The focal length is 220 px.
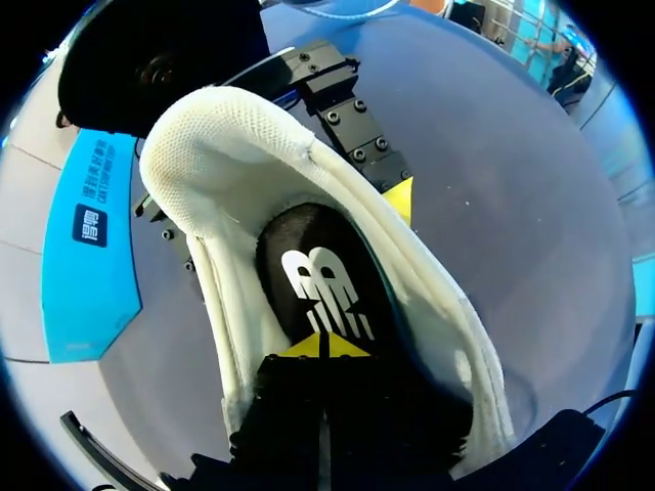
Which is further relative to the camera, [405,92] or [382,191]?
[405,92]

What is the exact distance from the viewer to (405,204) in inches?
3.51

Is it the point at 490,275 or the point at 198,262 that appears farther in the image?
the point at 490,275

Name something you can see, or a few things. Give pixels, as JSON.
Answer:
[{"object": "black insole", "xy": [312, 270]}]

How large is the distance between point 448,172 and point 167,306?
0.923 ft

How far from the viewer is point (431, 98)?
5.85 inches

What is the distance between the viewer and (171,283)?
175 mm

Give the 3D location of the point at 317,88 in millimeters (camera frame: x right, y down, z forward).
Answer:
(-3, -65, 69)

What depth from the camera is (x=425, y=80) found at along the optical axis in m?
0.153

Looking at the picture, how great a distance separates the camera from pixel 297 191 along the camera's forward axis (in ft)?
0.286

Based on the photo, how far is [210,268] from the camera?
0.219ft

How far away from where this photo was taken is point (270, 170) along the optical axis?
6.9 cm

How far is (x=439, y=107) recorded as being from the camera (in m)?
0.146

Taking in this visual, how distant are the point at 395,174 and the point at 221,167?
6.7 centimetres

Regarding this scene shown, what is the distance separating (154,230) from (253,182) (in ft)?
0.696

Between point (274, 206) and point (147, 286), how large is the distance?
0.695 ft

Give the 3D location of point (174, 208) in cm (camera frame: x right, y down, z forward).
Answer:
(-4.5, -1.3, 5.2)

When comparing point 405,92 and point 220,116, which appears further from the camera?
point 405,92
